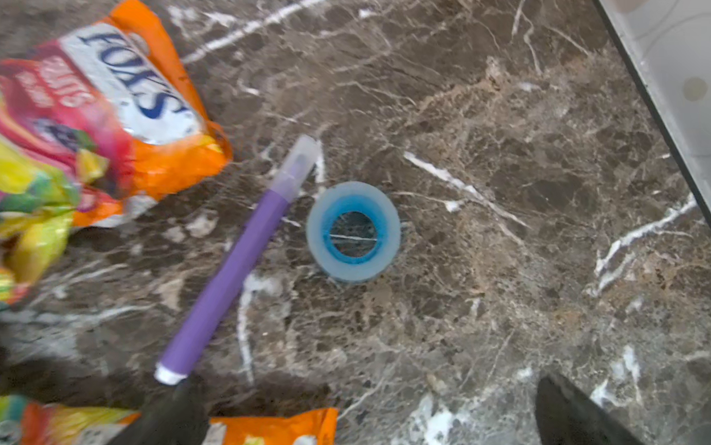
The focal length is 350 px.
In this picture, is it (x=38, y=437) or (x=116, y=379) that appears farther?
(x=116, y=379)

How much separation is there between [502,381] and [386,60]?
7.61 inches

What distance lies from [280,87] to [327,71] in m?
0.032

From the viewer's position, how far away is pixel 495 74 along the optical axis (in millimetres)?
228

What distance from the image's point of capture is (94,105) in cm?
15.8

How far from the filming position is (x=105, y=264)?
0.626 feet

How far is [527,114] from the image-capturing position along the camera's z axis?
0.223m

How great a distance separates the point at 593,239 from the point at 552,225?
26 mm

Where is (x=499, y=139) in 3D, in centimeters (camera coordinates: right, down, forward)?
(9.4, -5.0, 21.7)

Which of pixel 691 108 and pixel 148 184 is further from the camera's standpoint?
pixel 691 108

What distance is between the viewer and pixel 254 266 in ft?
0.624

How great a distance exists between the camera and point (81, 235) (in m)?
0.194

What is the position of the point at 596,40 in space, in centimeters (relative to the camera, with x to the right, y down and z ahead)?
(17.7, -12.5, 23.9)

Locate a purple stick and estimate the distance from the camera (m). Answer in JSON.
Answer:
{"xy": [236, 262], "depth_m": 0.181}

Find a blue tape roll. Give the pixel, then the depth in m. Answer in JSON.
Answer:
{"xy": [353, 231], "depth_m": 0.199}

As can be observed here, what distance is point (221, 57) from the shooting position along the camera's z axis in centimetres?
22.0

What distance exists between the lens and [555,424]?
0.283ft

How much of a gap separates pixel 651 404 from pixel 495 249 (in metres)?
0.112

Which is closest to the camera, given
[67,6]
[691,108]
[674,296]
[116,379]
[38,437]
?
[38,437]
